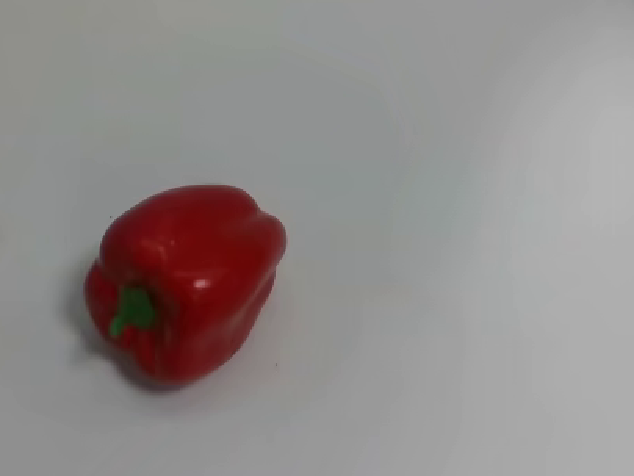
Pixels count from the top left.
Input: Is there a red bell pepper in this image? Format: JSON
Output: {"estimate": true}
